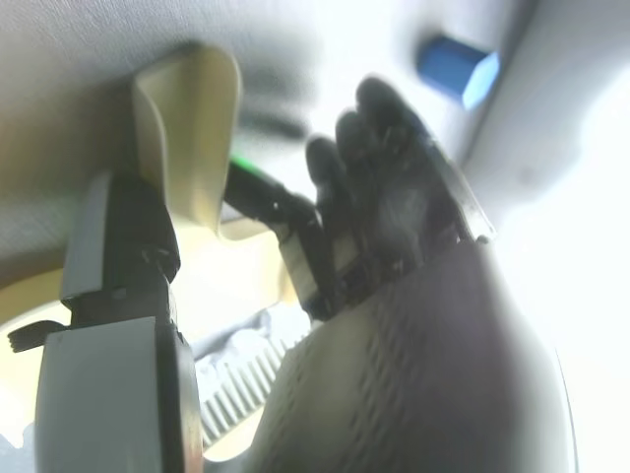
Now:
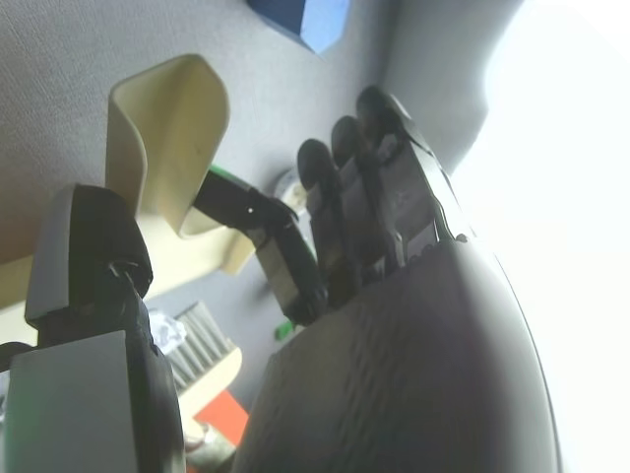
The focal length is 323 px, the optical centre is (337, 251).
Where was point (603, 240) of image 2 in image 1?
out of view
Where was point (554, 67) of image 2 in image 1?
out of view
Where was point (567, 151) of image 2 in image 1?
out of view
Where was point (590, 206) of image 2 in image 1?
out of view
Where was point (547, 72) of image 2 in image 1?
out of view
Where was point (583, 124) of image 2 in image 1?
out of view
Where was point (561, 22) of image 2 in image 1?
out of view
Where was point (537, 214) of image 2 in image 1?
out of view
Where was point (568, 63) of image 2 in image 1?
out of view
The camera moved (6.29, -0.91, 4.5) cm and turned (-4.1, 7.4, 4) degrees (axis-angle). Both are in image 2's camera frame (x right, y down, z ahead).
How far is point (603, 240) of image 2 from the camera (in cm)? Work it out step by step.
In image 1: out of view, so can't triangulate
Depth by eye ≈ 27.8 cm
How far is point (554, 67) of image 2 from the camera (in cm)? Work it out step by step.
In image 1: out of view, so can't triangulate
Depth by eye ≈ 21.7 cm
